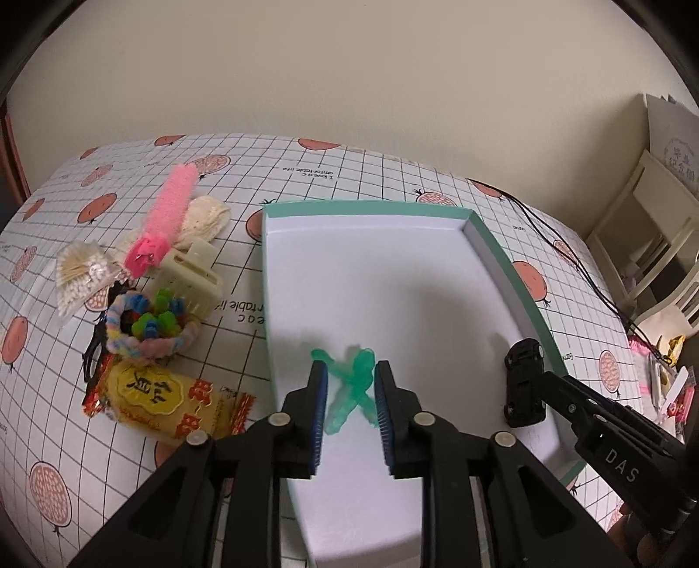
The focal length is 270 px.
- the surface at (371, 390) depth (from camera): 168 mm.
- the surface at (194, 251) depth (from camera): 177 mm.
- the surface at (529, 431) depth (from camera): 164 mm.
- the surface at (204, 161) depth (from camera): 308 mm.
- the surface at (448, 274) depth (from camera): 244 mm.
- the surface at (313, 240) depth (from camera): 240 mm.
